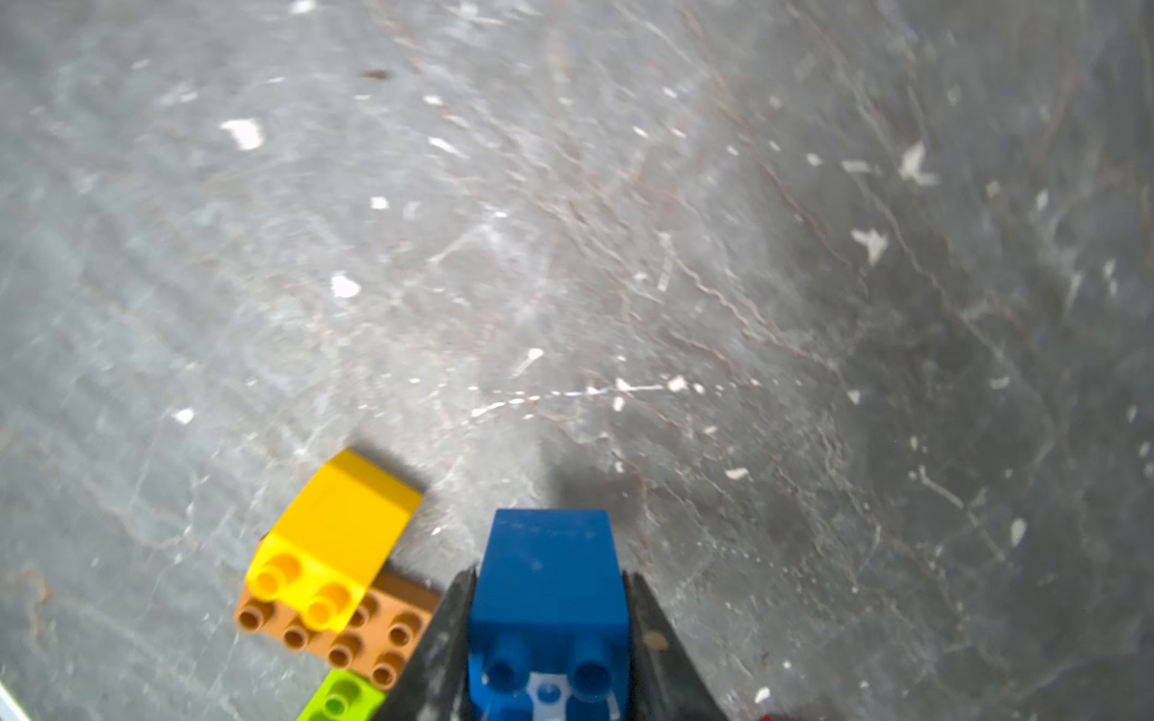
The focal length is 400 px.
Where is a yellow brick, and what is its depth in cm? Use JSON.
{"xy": [322, 554], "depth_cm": 11.8}
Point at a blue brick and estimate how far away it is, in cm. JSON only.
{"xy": [550, 611], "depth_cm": 7.4}
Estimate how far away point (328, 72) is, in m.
0.122
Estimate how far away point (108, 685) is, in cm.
15.8
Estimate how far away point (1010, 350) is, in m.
0.132
